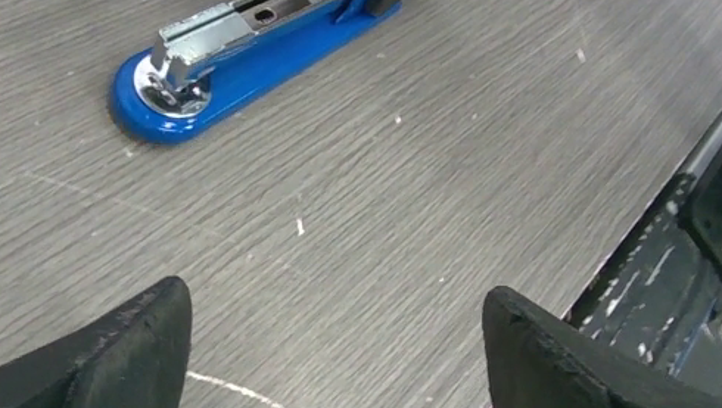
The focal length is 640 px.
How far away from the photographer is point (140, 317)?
0.114 meters

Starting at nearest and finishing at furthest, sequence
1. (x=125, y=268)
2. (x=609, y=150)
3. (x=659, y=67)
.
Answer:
(x=125, y=268), (x=609, y=150), (x=659, y=67)

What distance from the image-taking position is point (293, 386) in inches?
9.30

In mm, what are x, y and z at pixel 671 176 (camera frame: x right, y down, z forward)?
(197, -18, 409)

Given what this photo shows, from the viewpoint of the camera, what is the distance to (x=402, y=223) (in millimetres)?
286

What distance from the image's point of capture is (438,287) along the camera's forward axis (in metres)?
0.286

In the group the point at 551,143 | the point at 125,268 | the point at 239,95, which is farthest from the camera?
the point at 551,143

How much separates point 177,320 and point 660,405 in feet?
0.321

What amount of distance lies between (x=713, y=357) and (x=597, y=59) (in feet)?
0.626

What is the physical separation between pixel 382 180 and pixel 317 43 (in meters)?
0.067

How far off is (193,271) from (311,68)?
4.32 inches

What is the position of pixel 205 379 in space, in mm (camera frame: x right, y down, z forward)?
(-55, 62, 220)

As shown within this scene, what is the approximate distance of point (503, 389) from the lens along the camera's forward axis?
13.0 cm

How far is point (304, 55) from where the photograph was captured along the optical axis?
0.274 m

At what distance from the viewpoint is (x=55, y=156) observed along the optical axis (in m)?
0.217

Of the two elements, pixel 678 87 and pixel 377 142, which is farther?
pixel 678 87

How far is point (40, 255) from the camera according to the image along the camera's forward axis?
205 millimetres

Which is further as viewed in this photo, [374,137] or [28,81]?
[374,137]

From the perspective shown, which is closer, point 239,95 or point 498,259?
point 239,95

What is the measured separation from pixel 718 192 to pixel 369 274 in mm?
270

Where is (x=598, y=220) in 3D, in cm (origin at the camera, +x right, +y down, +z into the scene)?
(13.2, 0.9, 35.8)

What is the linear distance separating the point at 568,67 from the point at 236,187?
0.234 metres

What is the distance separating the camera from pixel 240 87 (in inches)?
9.91
